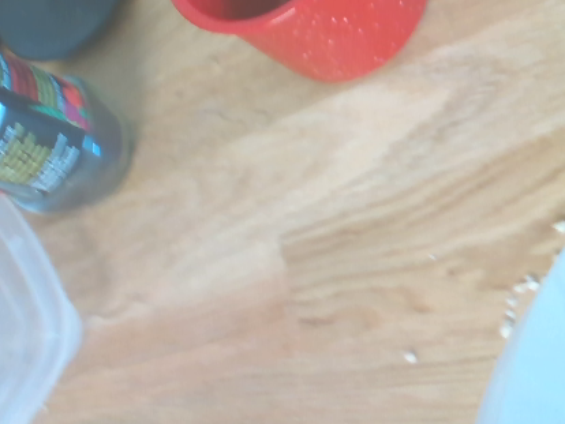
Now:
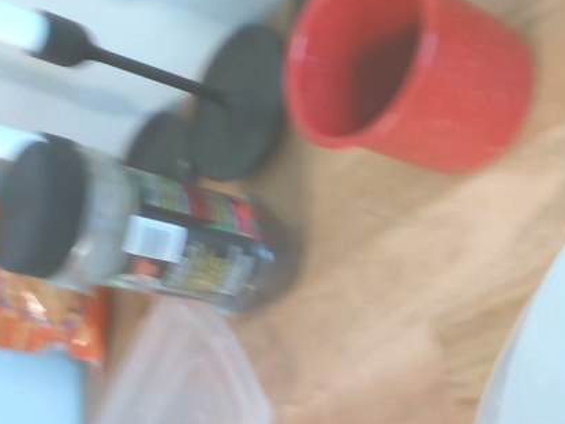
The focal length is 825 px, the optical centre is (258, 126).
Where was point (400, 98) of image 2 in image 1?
out of view
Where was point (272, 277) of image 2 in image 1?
[95, 175]
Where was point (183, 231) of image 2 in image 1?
[1, 108]
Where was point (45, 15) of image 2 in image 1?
out of view
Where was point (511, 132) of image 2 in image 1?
[396, 45]
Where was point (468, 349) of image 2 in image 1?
[319, 268]
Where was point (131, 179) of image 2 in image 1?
out of view
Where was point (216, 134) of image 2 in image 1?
[33, 6]
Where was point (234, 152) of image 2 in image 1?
[55, 29]
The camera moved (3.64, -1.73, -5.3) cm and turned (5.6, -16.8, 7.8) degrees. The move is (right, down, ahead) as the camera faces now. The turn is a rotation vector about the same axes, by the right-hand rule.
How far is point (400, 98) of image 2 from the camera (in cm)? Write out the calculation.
Match in image 1: out of view, so can't triangulate
Depth ≈ 31.1 cm
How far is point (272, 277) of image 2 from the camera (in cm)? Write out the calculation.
Match in image 1: (95, 175)
Lens distortion: small
Corrected for the turn = (95, 175) rotated by (-5.6, 16.8, -7.8) degrees = (352, 261)
Parallax in x = 352 - 272 = 80 px
Pixels from centre = 352 - 258 = 94 px
Depth = (focal length · move right - pixels from centre · move ahead) / parallax = (825 · 3.64 - 94 · (-5.3)) / 80 = (3003 - (-498.2)) / 80 = 3501.2 / 80 = 43.8 cm
